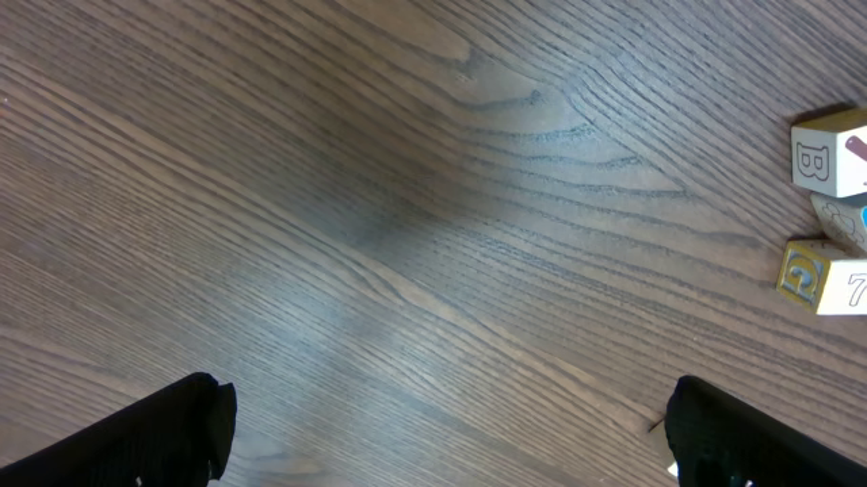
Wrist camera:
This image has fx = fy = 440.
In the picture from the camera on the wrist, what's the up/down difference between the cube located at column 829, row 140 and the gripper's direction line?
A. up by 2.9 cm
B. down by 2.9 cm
A. up by 2.9 cm

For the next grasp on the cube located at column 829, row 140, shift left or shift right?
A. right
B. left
A. right

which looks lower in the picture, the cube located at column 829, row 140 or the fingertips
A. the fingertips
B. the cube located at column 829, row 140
A. the fingertips

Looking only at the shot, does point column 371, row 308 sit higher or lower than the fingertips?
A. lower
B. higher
B. higher

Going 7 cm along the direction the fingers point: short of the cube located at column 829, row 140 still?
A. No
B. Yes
B. Yes

